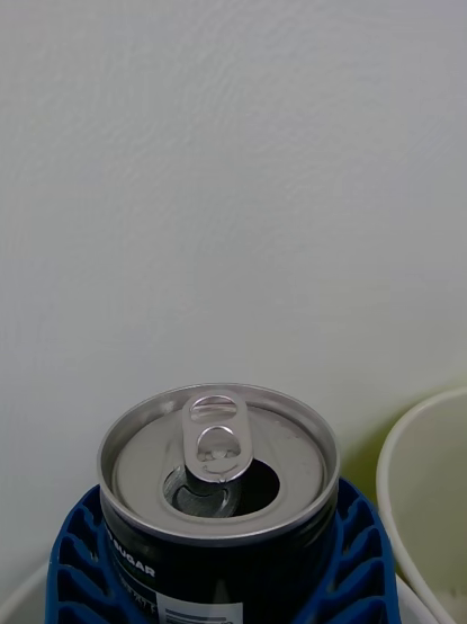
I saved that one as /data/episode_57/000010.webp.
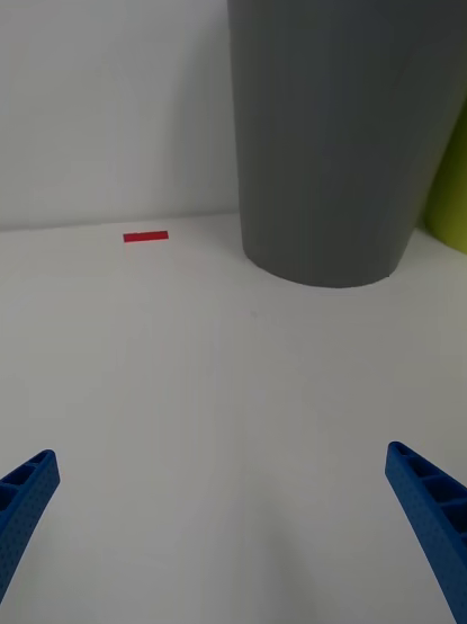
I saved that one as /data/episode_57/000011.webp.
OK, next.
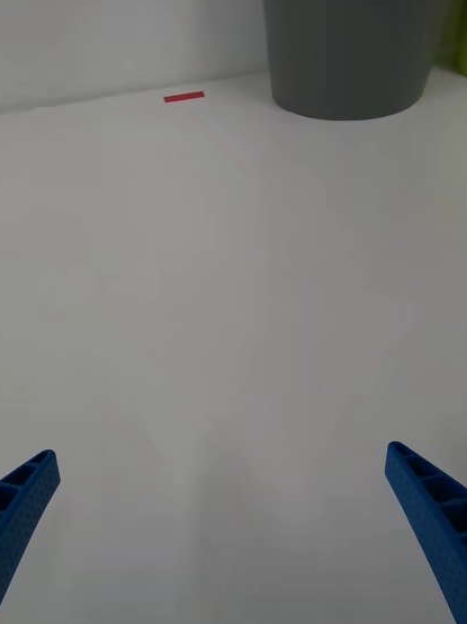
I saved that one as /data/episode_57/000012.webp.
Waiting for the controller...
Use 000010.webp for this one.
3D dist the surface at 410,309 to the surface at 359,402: 64mm
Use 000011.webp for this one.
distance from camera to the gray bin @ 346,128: 307mm
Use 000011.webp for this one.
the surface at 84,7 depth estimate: 377mm
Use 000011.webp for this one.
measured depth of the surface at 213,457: 240mm
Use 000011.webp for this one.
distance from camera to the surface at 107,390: 282mm
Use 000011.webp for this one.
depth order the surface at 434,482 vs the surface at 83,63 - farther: The surface at 83,63
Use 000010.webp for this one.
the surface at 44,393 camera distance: 179mm
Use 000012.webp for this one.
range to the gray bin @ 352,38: 385mm
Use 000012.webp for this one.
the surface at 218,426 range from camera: 199mm
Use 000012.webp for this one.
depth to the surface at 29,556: 163mm
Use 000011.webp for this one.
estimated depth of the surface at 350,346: 325mm
